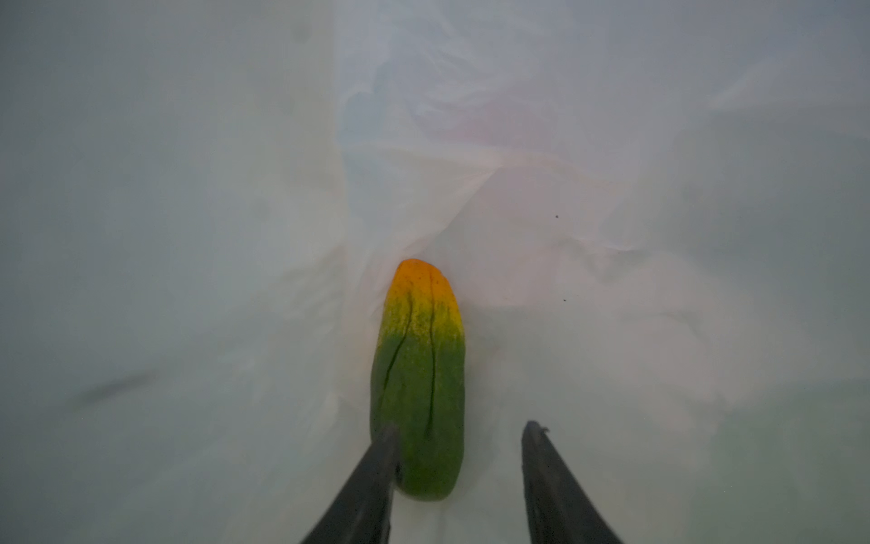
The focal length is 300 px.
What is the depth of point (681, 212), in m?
0.238
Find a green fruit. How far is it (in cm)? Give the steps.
Location: (418, 369)
Opposite edges: (371, 379), (463, 380)
Apparent size = √((463 - 371)² + (380 - 379)²) = 92 px
Physical size ≈ 4.6 cm
Distance from the camera = focal length × physical size / apparent size = 300 × 4.6 / 92 = 15.0 cm
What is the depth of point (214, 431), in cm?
19.9
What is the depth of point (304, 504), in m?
0.167
